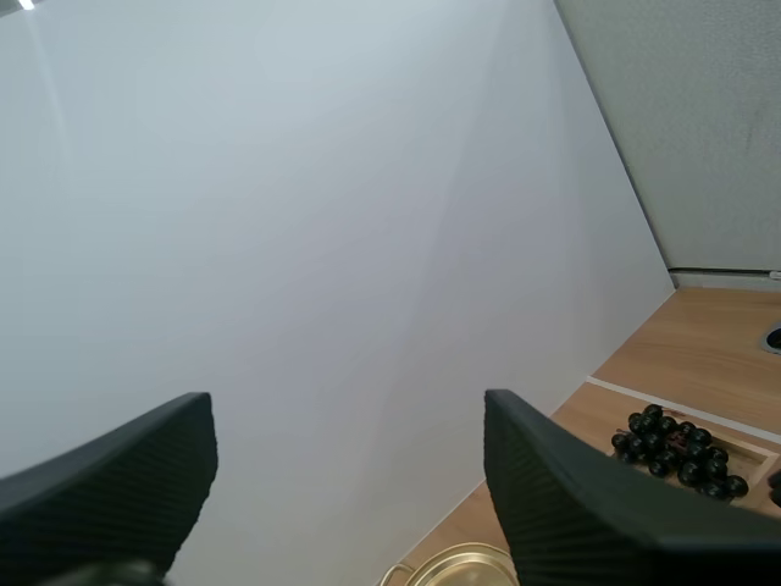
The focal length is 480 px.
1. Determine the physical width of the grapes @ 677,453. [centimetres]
6.5 cm, roughly.
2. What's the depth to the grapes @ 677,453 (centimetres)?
Estimated at 54.7 cm.
